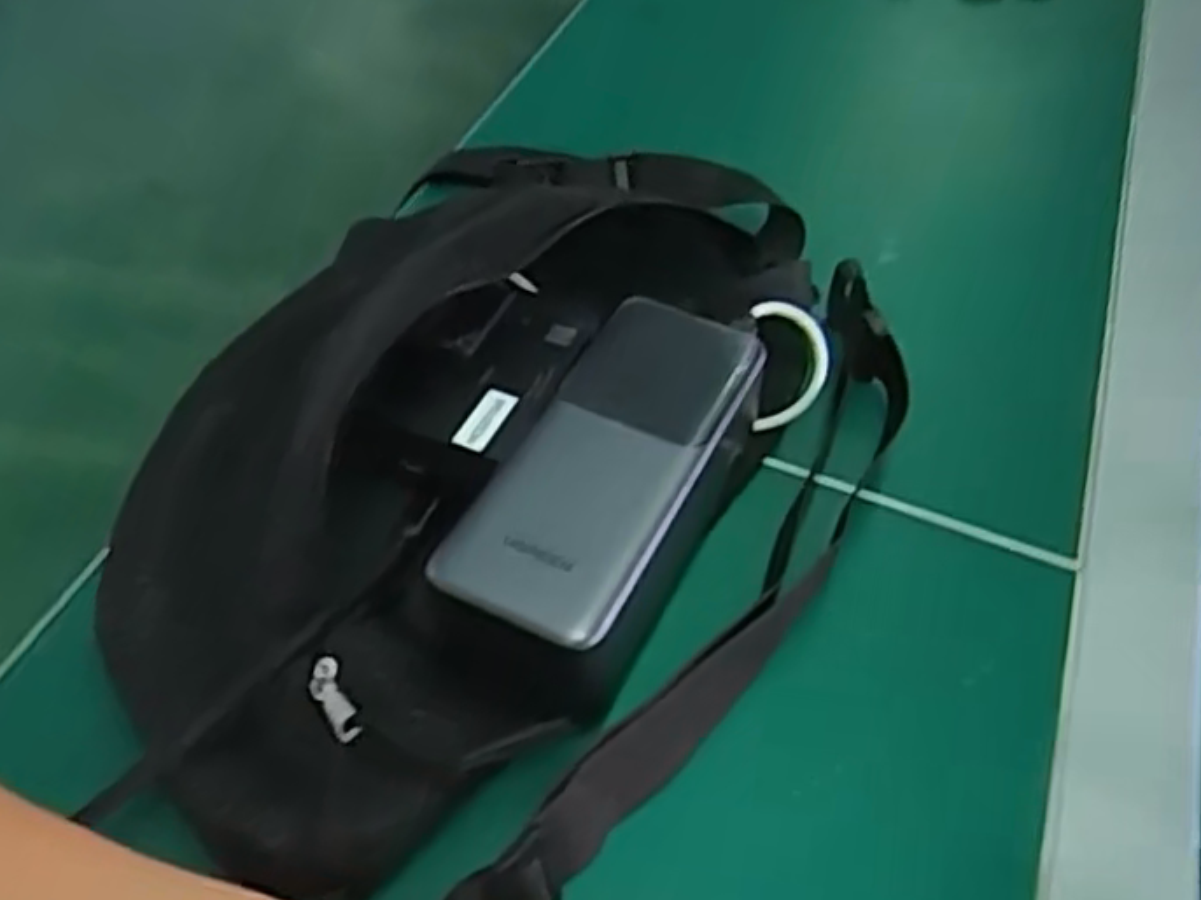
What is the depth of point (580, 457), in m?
0.334
